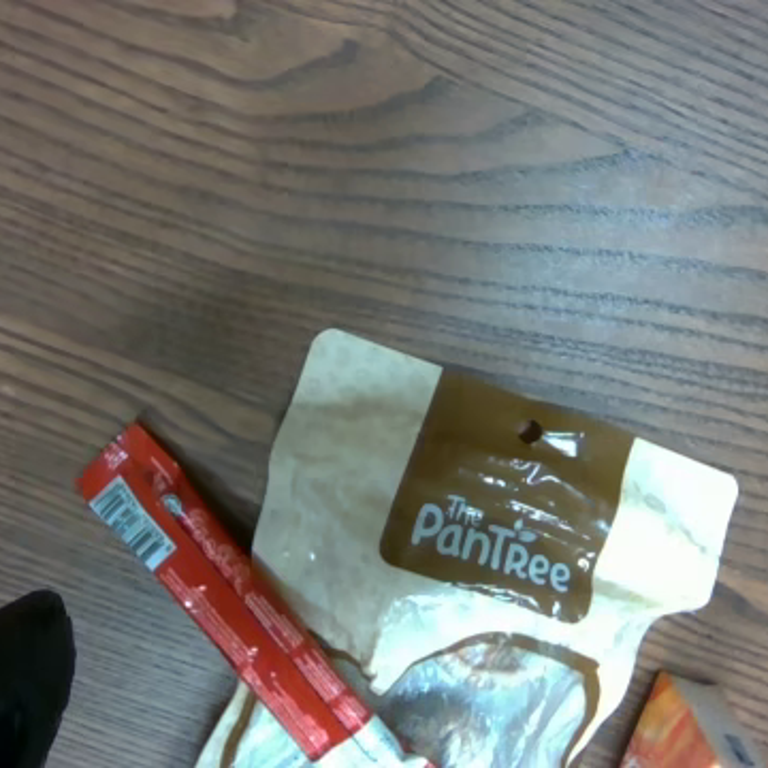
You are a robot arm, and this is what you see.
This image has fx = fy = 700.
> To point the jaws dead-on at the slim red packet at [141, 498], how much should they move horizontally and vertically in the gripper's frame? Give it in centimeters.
left: 9.5 cm / down: 6.4 cm
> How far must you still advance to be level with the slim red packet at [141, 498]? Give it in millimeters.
121 mm
